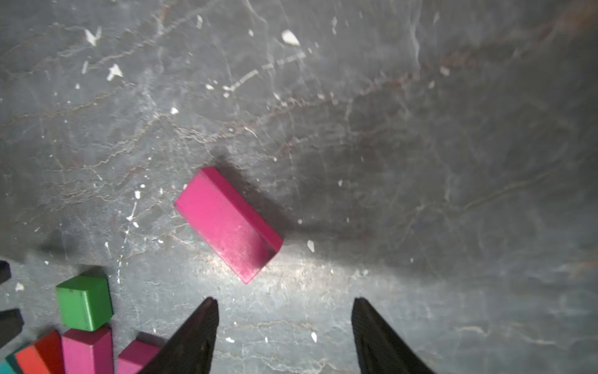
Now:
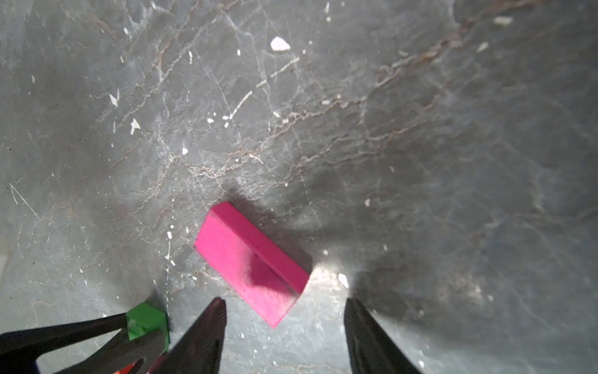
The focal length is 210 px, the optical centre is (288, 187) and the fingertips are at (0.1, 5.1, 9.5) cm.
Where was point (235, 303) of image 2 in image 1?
[203, 267]
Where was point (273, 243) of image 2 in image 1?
[254, 210]
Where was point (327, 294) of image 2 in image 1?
[295, 258]
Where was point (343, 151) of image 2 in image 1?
[328, 139]
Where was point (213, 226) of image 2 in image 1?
[202, 186]
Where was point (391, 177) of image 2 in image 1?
[361, 165]
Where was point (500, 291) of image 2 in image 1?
[418, 255]
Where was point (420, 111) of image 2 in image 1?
[387, 119]
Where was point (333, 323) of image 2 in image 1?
[297, 283]
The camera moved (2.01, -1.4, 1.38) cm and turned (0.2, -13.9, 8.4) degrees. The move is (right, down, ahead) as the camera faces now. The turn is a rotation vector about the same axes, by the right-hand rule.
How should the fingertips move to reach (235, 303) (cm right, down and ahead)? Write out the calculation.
Same point in image 1: (203, 267)
Lens distortion: small
Without the rotation = (203, 267) rotated by (-0.2, 13.9, -8.4) degrees = (269, 271)
Parallax in x = 269 - 235 = 34 px
Pixels from centre = 269 - 288 = -19 px
Depth = (focal length * move right - pixels from centre * move ahead) / parallax = (210 * 2.01 - (-19) * 1.38) / 34 = (422.1 - (-26.22)) / 34 = 448.32 / 34 = 13.2 cm
Right of the camera ≈ -3.3 cm
Down from the camera ≈ 6.8 cm
Offset = (right, down, depth) - fingertips = (-3.3, 6.8, 13.2) - (0.1, 5.1, 9.5) = (-3.4, 1.7, 3.7) cm
Would the fingertips close on that exact spot? no
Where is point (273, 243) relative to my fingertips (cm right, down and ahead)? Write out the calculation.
Same point in image 1: (254, 210)
Lens distortion: small
Without the rotation = (254, 210) rotated by (-0.2, 13.9, -8.4) degrees = (309, 212)
Parallax in x = 309 - 273 = 36 px
Pixels from centre = 309 - 288 = 21 px
Depth = (focal length * move right - pixels from centre * move ahead) / parallax = (210 * 2.01 - 21 * 1.38) / 36 = (422.1 - 28.98) / 36 = 393.12 / 36 = 10.9 cm
Right of the camera ≈ -0.8 cm
Down from the camera ≈ 2.7 cm
Offset = (right, down, depth) - fingertips = (-0.8, 2.7, 10.9) - (0.1, 5.1, 9.5) = (-0.9, -2.4, 1.4) cm
Would the fingertips close on that exact spot? no
